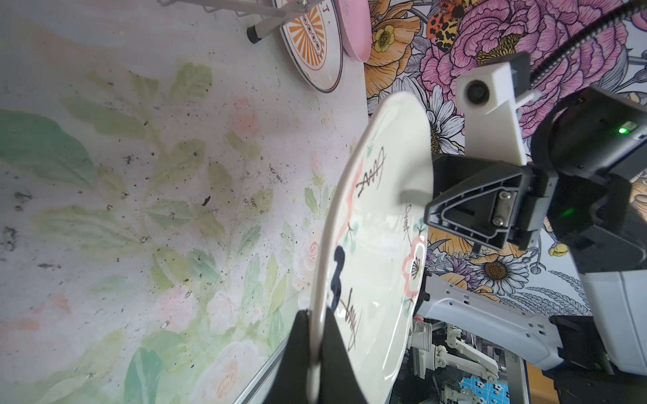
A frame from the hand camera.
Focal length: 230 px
The depth of pixel [308, 344] is 7 centimeters.
The camera sees pixel [273, 347] at a depth of 30 centimeters.
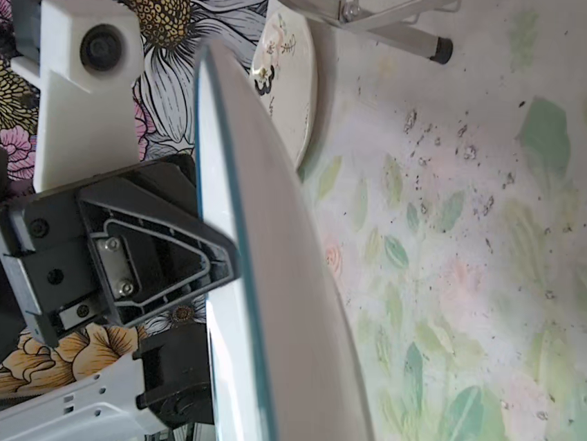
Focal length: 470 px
The depth of pixel [73, 77] is 21 centimeters.
The camera sees pixel [465, 12] at a depth of 29 centimeters.
